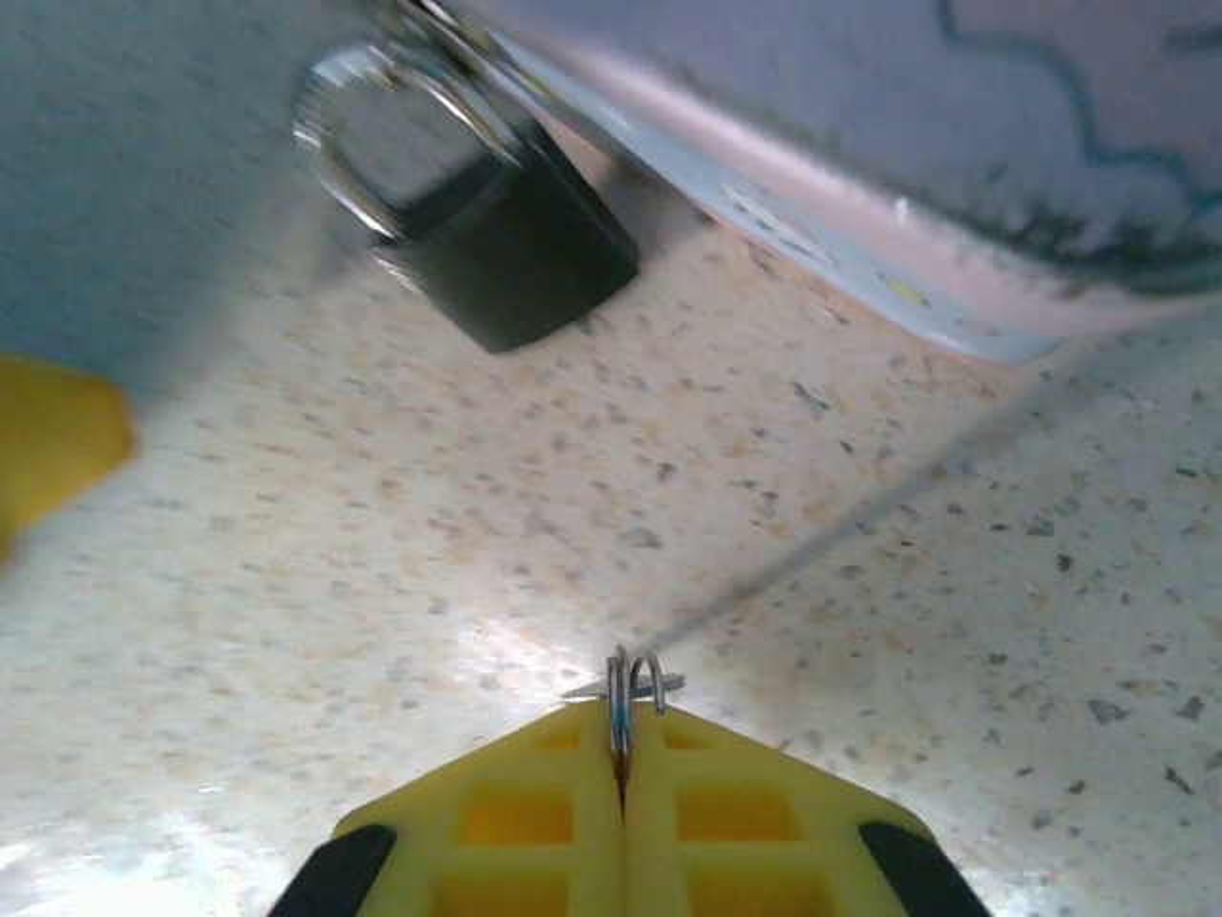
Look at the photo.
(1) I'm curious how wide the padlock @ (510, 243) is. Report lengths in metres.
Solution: Best guess: 0.031 m.
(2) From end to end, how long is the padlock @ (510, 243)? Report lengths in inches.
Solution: Approximately 1.9 in.
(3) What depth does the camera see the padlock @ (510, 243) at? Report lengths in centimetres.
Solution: 10.8 cm from the camera.
